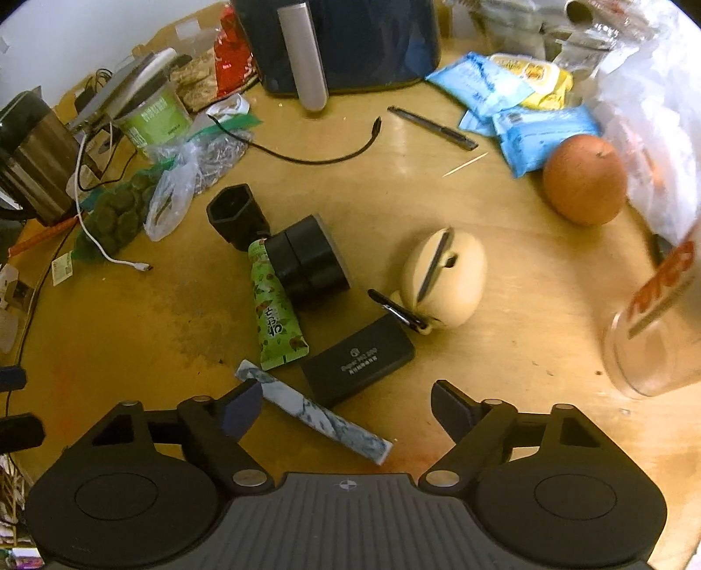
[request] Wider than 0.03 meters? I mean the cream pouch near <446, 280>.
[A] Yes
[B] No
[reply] [A]
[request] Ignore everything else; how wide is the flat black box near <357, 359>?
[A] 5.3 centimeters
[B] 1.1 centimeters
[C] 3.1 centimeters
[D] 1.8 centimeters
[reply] [C]
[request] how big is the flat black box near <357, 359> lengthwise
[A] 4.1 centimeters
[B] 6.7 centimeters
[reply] [B]
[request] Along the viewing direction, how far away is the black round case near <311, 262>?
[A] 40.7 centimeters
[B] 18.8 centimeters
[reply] [B]
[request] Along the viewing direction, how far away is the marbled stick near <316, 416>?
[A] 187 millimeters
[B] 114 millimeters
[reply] [A]
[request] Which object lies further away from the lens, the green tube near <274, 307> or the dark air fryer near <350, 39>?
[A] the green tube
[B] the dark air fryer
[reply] [B]
